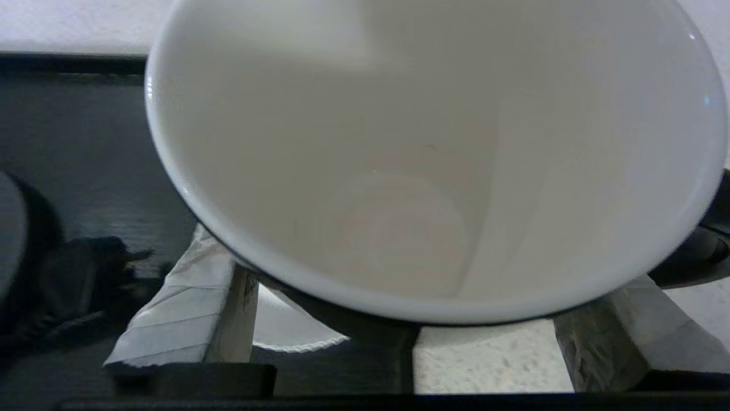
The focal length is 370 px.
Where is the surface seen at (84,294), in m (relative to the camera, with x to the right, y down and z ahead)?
(-0.121, 0.037, 0.155)

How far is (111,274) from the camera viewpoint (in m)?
0.167

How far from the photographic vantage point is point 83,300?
15.5 centimetres

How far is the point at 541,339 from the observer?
0.165 metres

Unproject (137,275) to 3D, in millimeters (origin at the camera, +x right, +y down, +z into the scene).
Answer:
(-116, 34, 184)

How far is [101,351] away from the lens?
0.597ft

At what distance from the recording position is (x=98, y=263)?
0.161 m

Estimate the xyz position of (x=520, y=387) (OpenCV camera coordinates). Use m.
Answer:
(0.065, 0.077, 0.158)

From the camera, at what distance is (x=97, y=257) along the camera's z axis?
16.2 centimetres

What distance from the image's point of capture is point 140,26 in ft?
0.830

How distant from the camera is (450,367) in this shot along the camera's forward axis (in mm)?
160

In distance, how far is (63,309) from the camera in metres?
0.154
